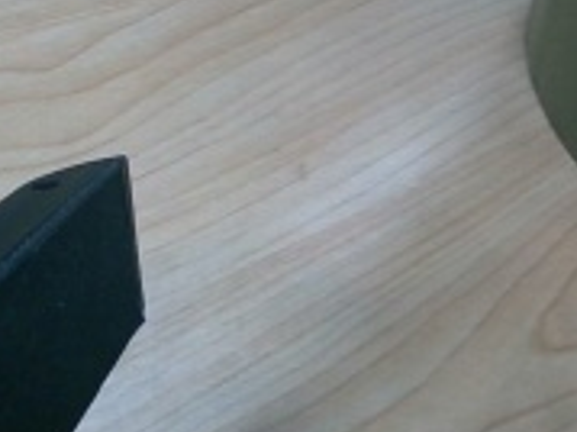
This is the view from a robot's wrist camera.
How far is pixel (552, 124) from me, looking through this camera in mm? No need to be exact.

165 mm

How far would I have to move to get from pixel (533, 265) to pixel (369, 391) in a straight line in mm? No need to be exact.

45 mm

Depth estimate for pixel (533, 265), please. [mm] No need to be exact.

142 mm

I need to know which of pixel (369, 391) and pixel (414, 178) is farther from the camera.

pixel (414, 178)

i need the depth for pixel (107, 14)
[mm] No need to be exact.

187 mm

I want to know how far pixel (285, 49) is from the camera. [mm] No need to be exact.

181 mm

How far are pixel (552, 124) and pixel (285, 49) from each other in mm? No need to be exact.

71 mm

